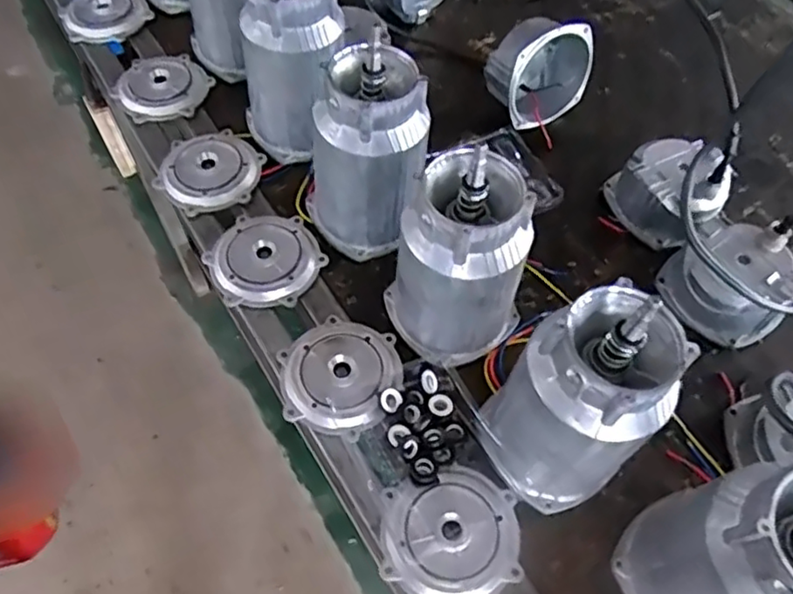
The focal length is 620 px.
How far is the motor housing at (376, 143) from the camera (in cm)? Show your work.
Opposite edges: (376, 27), (362, 261)
Actual size: about 25.6 cm
Apparent size = sqrt((376 - 362)^2 + (261 - 27)^2) = 234 px
Depth = focal length * actual size / apparent size = 620 * 25.6 / 234 = 67.8 cm
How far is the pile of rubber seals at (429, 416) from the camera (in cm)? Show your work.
Opposite edges: (406, 371), (454, 460)
Actual size: about 10.1 cm
Apparent size = sqrt((454 - 406)^2 + (460 - 371)^2) = 101 px
Depth = focal length * actual size / apparent size = 620 * 10.1 / 101 = 62.0 cm
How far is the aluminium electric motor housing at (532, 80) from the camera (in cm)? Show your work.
Opposite edges: (537, 16), (537, 127)
Actual size: about 15.0 cm
Apparent size = 127 - 16 = 111 px
Depth = focal length * actual size / apparent size = 620 * 15.0 / 111 = 83.8 cm
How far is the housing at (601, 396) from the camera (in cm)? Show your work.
Opposite edges: (668, 309), (501, 477)
Actual size: about 20.2 cm
Apparent size = sqrt((668 - 501)^2 + (477 - 309)^2) = 237 px
Depth = focal length * actual size / apparent size = 620 * 20.2 / 237 = 52.8 cm
